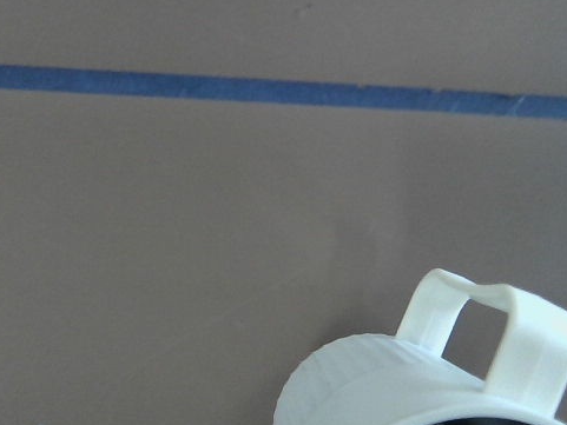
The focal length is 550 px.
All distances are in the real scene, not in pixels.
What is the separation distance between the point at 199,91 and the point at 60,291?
10.1 cm

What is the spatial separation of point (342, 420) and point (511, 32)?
18.0cm

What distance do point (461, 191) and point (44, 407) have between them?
0.650 feet

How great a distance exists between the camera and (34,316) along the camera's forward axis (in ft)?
0.718

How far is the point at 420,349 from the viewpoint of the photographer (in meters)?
0.227

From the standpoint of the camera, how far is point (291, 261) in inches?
9.16

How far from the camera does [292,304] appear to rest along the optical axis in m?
0.232

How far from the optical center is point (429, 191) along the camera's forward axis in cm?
24.1

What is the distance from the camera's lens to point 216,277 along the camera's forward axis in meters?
0.229

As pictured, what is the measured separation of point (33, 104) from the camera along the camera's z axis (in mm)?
220

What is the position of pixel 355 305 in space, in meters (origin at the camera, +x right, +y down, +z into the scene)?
(0.031, 0.040, 0.236)

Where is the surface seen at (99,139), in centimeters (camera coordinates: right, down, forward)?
(-7.6, -3.0, 22.3)

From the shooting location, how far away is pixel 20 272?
0.218 meters

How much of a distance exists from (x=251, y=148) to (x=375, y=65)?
0.210 feet

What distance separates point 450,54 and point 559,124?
0.187 feet

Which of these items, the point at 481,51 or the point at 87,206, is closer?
the point at 87,206

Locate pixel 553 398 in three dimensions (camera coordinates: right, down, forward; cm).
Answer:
(8.9, 6.2, 18.5)

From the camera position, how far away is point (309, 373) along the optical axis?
0.221 metres

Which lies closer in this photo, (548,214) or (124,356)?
(124,356)

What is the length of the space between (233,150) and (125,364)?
10.0cm
